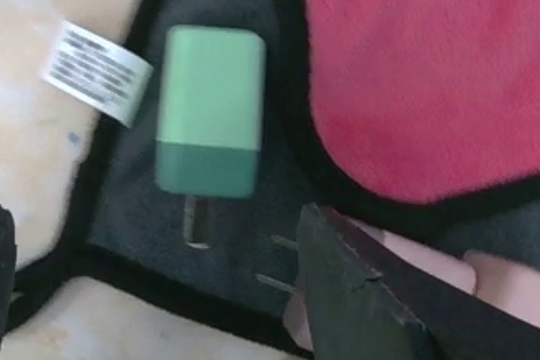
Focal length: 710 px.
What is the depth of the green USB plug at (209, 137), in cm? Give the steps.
Physical span: about 2.7 cm
Endpoints: (158, 134), (259, 141)
Span in pixels = sqrt((259 - 158)^2 + (141 - 134)^2) = 101 px
Distance = focal length * physical span / span in pixels = 710 * 2.7 / 101 = 19.0 cm
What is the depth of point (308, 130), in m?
0.223
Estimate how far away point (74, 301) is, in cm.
23.2
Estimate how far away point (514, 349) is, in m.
0.075
